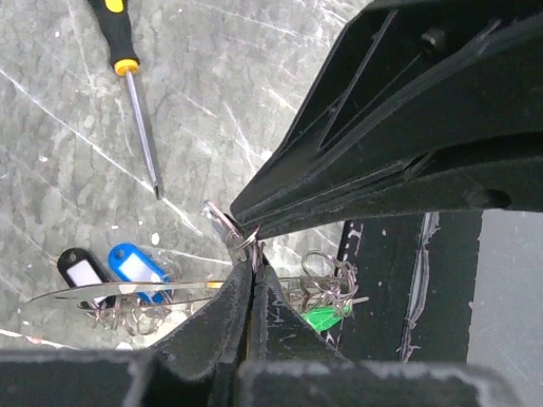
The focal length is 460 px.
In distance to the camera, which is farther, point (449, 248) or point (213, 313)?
point (449, 248)

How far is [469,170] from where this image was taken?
104mm

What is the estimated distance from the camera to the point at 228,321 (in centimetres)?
9.4

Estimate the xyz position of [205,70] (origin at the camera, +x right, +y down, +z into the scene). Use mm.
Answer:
(-53, -106, 366)

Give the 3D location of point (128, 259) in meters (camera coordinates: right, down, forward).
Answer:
(-0.097, 0.038, 0.308)

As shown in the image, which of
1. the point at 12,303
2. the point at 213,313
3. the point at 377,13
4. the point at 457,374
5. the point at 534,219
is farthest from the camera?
the point at 534,219

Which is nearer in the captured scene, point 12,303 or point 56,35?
point 12,303

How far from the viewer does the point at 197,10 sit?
380 mm

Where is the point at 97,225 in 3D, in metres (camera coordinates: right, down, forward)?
(-0.120, 0.015, 0.314)

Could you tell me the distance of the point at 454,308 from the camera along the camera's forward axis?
0.358m

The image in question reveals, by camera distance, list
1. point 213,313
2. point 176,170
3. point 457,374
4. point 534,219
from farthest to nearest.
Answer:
point 534,219
point 176,170
point 213,313
point 457,374

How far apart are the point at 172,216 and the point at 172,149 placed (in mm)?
52

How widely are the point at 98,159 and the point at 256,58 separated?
152 millimetres

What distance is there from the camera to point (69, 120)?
329 millimetres

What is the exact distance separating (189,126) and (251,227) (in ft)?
0.717

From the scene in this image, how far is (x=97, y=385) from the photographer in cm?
3.2

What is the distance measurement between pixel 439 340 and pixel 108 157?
0.284m

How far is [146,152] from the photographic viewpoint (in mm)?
328

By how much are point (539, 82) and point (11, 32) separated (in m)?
0.365

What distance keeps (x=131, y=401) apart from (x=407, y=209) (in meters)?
0.101

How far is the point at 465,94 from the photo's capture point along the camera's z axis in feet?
0.295

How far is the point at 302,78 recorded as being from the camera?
0.386 metres

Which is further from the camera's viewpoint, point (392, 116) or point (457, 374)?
point (392, 116)
